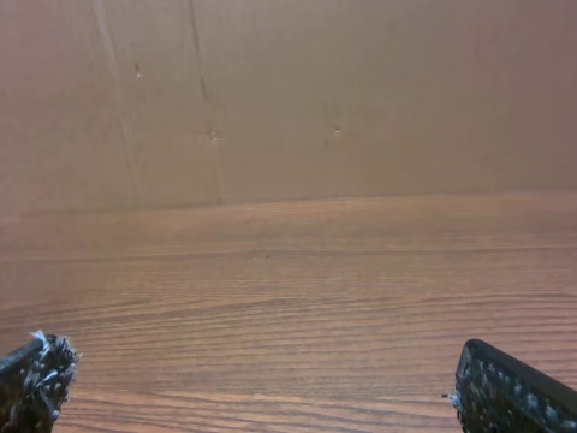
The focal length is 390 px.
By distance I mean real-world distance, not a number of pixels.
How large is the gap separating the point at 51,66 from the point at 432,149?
59.5 cm

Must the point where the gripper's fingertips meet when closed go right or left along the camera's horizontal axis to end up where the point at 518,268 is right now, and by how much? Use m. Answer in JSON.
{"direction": "right", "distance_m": 0.249}

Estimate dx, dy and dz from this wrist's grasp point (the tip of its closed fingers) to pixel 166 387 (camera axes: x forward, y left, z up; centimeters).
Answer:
(22.2, 9.6, -10.7)

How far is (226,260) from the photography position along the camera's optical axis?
1.608 feet

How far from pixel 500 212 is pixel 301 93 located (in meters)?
0.323

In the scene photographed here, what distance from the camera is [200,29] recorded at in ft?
1.786

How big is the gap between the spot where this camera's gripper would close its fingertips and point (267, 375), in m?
0.247

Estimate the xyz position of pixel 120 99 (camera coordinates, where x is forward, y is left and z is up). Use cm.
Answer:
(59.2, 26.1, 18.3)

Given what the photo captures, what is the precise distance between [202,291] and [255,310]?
0.073 meters

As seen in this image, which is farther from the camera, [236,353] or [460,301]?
[460,301]

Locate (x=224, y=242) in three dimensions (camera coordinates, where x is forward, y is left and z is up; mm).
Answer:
(530, 88, -35)

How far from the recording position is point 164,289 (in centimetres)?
44.4

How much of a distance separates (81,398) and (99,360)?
1.64 inches

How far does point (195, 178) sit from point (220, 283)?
0.250m

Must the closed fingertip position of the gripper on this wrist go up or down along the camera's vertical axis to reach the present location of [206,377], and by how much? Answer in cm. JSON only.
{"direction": "down", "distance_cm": 10.1}

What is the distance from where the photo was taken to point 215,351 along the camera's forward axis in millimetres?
350

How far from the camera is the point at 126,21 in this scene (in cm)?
54.5

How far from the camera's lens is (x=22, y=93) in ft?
1.960

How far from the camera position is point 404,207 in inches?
22.80

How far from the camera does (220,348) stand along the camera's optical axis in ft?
1.161

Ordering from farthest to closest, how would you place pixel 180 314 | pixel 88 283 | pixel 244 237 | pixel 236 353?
1. pixel 244 237
2. pixel 88 283
3. pixel 180 314
4. pixel 236 353

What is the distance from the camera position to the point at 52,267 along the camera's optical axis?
19.99 inches

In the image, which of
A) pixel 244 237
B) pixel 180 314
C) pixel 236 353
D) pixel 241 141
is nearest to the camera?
pixel 236 353

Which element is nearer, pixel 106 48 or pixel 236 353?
pixel 236 353

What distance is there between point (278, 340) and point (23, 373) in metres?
0.296

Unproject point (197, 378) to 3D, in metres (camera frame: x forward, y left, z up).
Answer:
(0.324, 0.077, -0.136)

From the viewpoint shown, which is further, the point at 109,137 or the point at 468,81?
the point at 109,137
